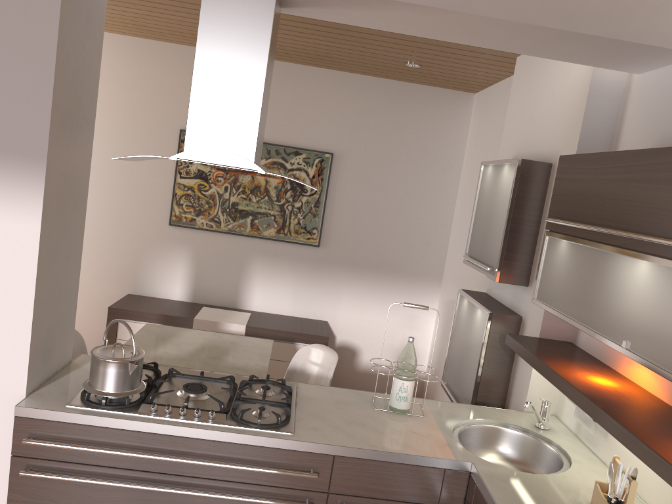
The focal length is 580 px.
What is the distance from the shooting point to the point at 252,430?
2.05m

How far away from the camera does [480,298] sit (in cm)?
318

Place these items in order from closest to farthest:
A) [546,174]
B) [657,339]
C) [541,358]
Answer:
[657,339], [541,358], [546,174]

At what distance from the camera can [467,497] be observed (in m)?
2.06

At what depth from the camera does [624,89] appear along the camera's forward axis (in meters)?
2.49

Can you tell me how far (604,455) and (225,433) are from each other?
144 cm

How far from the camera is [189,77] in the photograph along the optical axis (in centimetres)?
475

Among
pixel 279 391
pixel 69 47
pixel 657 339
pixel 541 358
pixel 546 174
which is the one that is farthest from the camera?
pixel 546 174

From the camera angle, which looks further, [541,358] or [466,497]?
[541,358]

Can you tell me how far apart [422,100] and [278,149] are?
50.1 inches

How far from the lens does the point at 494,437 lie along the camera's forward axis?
2.48 m

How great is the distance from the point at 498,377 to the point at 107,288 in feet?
11.3

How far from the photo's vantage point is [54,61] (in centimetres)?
190

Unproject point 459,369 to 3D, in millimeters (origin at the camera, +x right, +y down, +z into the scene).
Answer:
(679, 643, 3194)

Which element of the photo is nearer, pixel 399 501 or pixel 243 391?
pixel 399 501

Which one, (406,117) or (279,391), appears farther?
(406,117)

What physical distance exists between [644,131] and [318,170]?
9.61 feet

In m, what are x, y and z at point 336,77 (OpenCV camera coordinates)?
(0.01, -1.44, 4.80)

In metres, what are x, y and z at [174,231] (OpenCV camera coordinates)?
(-1.36, -0.17, 4.91)

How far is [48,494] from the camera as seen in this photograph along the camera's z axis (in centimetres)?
201

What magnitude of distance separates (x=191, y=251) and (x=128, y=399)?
2957mm

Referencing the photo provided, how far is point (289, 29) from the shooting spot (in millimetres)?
3669

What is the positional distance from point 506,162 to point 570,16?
1009 mm
